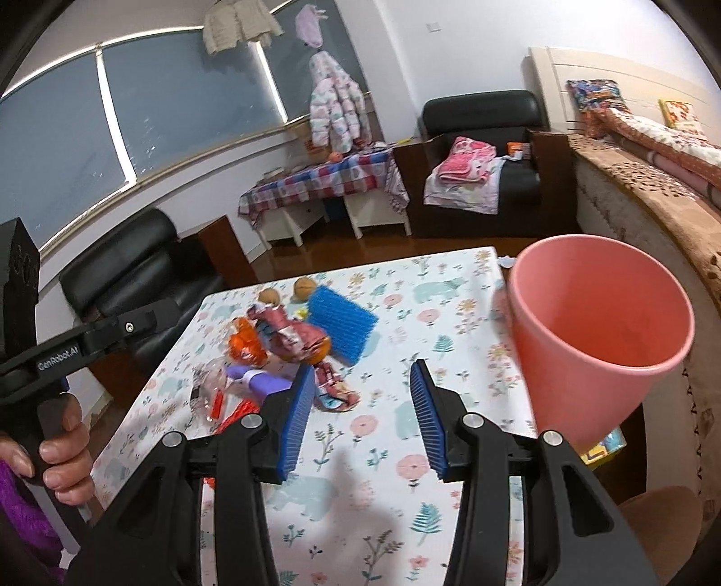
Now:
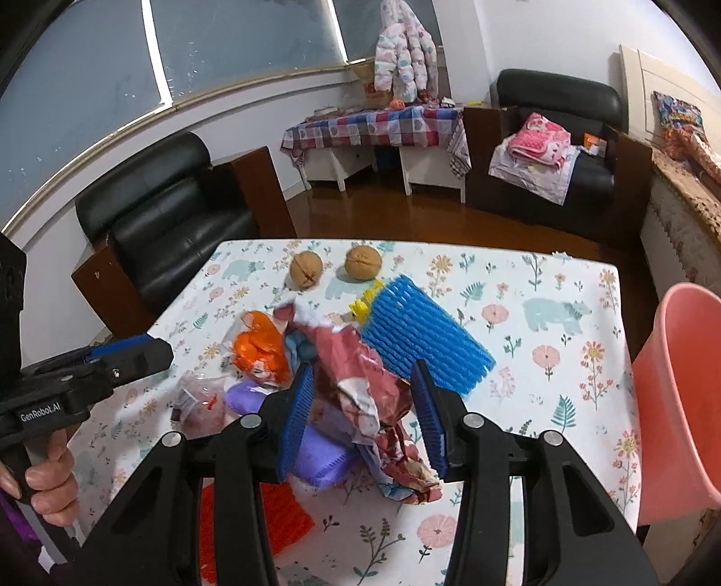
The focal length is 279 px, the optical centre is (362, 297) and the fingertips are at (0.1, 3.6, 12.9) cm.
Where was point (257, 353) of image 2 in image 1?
[244, 343]
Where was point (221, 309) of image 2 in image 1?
[215, 339]
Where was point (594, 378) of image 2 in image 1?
[467, 320]
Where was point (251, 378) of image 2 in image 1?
[241, 362]
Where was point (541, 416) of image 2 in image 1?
[425, 350]
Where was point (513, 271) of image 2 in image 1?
[406, 271]
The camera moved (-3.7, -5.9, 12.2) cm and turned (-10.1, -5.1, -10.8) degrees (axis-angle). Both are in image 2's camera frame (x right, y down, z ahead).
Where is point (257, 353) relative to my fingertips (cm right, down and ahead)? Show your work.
In image 1: (244, 343)
Lens distortion: small
Without the rotation = (244, 343) rotated by (10.1, 5.1, 10.8) degrees = (271, 273)
Shift in y = 273 - 353 = -80 px
Pixels from centre = 273 - 297 = -24 px
Depth = (focal length * move down - pixels from centre * move ahead) / shift = (279 * (-5.9) - (-24) * 12.2) / (-80) = (-1646.1 - (-292.8)) / (-80) = -1353.3 / (-80) = 16.9 cm
Right of the camera ~ -6.8 cm
Down from the camera ~ 3.6 cm
Offset = (right, down, depth) - fingertips = (-6.8, 3.6, 16.9) - (0.1, 3.6, 12.9) = (-6.9, 0.0, 4.0) cm
Would closing now pinch that exact spot? no
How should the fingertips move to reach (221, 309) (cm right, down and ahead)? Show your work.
In image 1: (215, 339)
Lens distortion: noticeable, but triangulation still works here
Without the rotation = (215, 339) rotated by (10.1, 5.1, 10.8) degrees = (245, 264)
Shift in y = 264 - 309 = -45 px
Pixels from centre = 264 - 297 = -33 px
Depth = (focal length * move down - pixels from centre * move ahead) / shift = (279 * (-5.9) - (-33) * 12.2) / (-45) = (-1646.1 - (-402.6)) / (-45) = -1243.5 / (-45) = 27.6 cm
Right of the camera ~ -15.3 cm
Down from the camera ~ 1.4 cm
Offset = (right, down, depth) - fingertips = (-15.3, 1.4, 27.6) - (0.1, 3.6, 12.9) = (-15.4, -2.2, 14.7) cm
Would closing now pinch that exact spot? no
